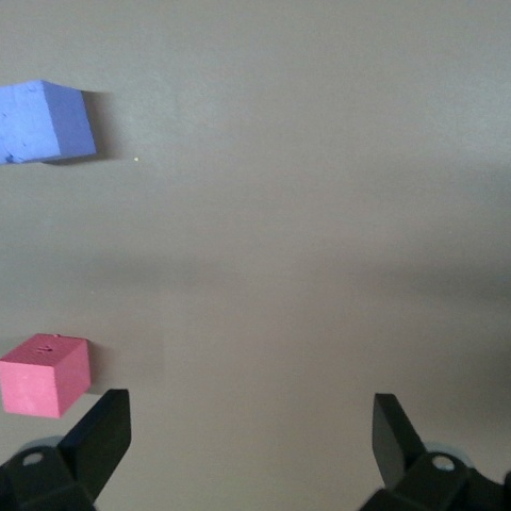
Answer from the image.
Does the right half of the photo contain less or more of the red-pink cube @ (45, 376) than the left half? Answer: less
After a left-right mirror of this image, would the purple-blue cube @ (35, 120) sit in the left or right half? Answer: right
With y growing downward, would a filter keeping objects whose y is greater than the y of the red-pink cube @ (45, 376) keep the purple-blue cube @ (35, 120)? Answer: no
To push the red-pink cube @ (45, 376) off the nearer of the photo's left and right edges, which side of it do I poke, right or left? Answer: right
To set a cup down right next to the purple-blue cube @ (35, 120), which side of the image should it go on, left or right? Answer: left
